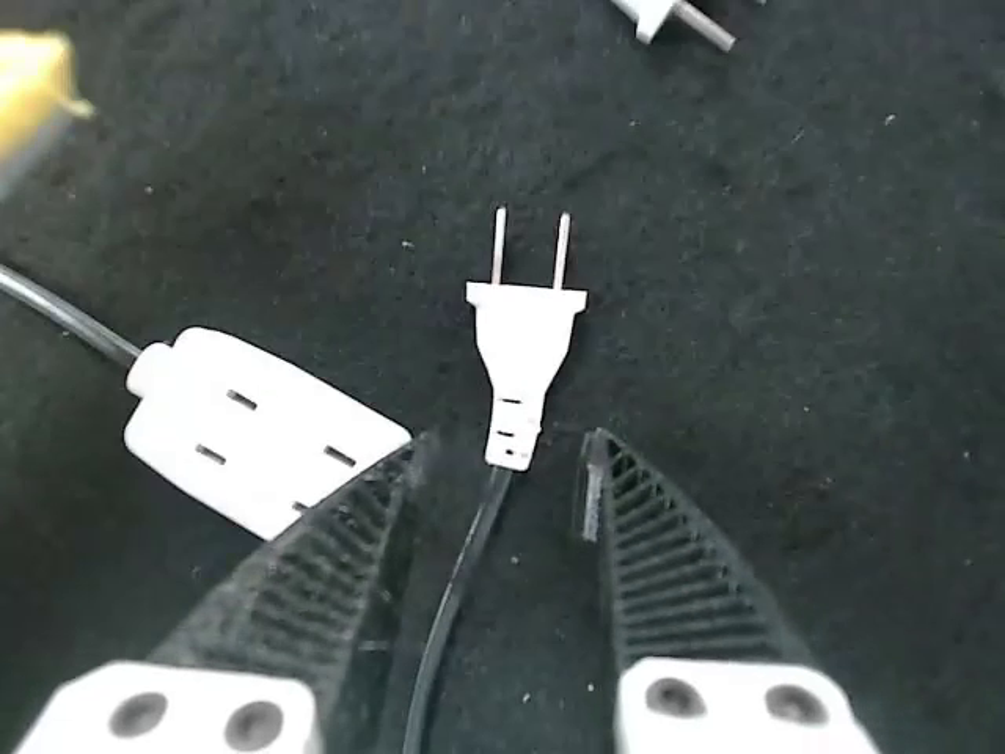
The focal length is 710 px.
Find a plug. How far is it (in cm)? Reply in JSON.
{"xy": [526, 336], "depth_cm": 14.6}
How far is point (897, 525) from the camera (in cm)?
15.0
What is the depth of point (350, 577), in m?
0.09
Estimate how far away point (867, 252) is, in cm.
15.2
